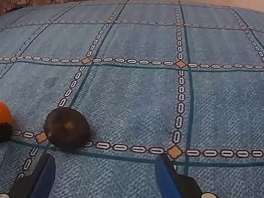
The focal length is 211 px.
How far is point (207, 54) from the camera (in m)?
0.257
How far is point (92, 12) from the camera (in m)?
0.418
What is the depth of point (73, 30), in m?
0.355
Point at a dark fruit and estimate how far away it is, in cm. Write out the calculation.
Pixel: (66, 128)
Edge pixels: (50, 112), (83, 145)
Span in pixels = √((83 − 50)² + (145 − 112)²) = 47 px
Physical span ≈ 4.2 cm
Depth = focal length × physical span ÷ span in pixels = 211 × 4.2 ÷ 47 = 18.9 cm
